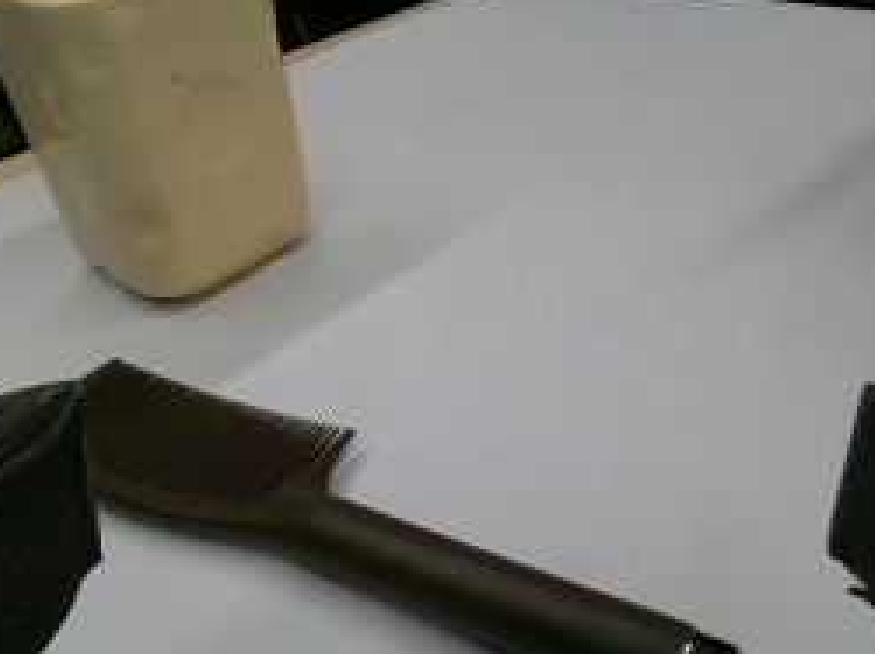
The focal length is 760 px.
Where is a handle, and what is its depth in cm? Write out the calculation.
Pixel: (596, 641)
Endpoints: (495, 644), (522, 568)
Size in the image = √((522 - 495)² + (644 - 568)²) = 81 px
Actual size ≈ 1.7 cm
Depth = focal length × actual size / size in the image = 760 × 1.7 / 81 = 16.0 cm
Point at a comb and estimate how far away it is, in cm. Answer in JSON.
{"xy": [211, 463], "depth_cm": 21.6}
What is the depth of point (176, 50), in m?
0.239
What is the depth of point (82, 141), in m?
0.247
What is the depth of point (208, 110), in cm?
25.6
